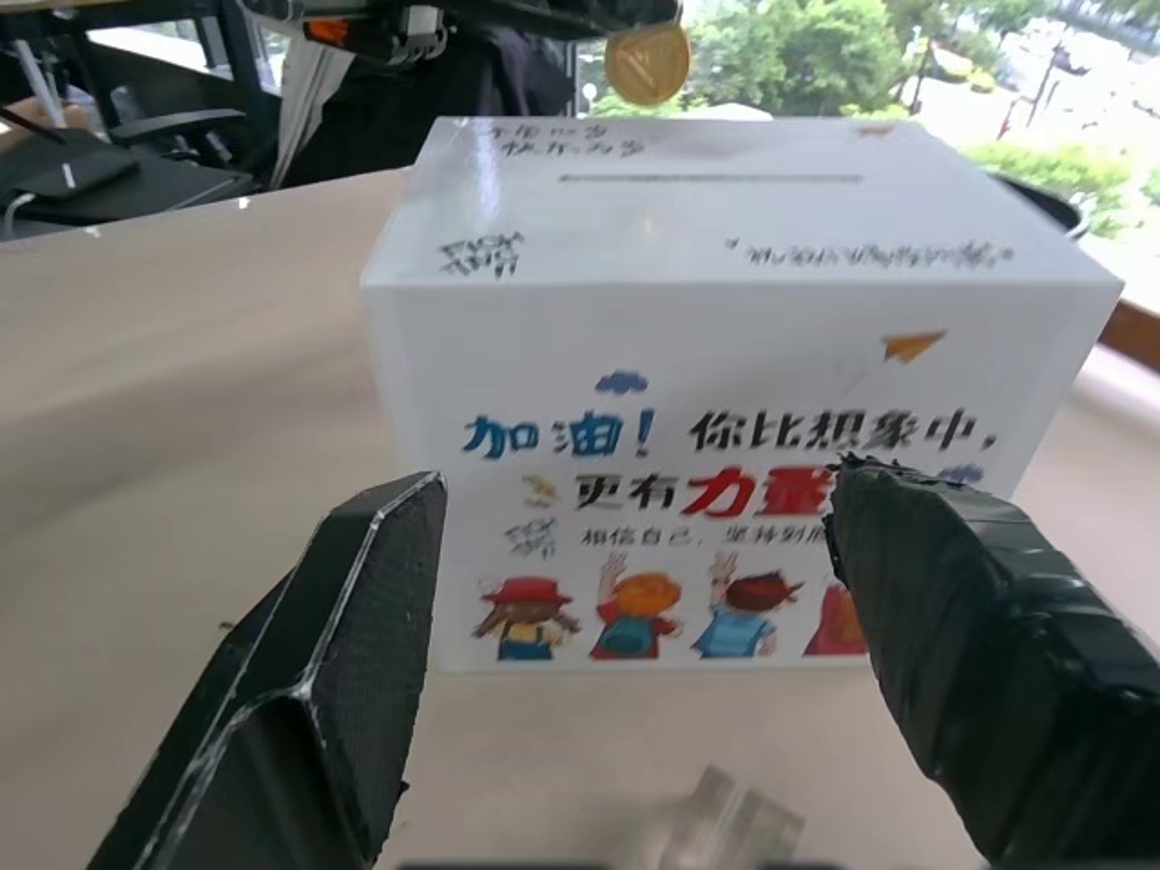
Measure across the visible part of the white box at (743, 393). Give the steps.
Physical size ~ 15.8 cm
Endpoints: (383, 399), (1068, 388)
Apparent size = sqrt((1068 - 383)**2 + (399 - 388)**2) = 685 px
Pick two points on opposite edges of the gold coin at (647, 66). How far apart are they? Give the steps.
Physical size ~ 2.7 cm
Endpoints: (606, 75), (689, 59)
Apparent size = sqrt((689 - 606)**2 + (75 - 59)**2) = 85 px
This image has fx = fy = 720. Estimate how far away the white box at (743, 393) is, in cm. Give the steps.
Depth = focal length * physical size / apparent size = 720 * 15.8 / 685 = 16.6 cm
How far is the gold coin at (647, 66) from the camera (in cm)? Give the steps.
Depth = focal length * physical size / apparent size = 720 * 2.7 / 85 = 22.9 cm
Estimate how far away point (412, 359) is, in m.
0.17
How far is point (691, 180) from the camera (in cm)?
19.6
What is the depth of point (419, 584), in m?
0.09
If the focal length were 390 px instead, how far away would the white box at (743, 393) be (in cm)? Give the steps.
Depth = focal length * physical size / apparent size = 390 * 15.8 / 685 = 9.0 cm
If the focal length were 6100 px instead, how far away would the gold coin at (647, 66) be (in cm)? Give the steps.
Depth = focal length * physical size / apparent size = 6100 * 2.7 / 85 = 193.8 cm
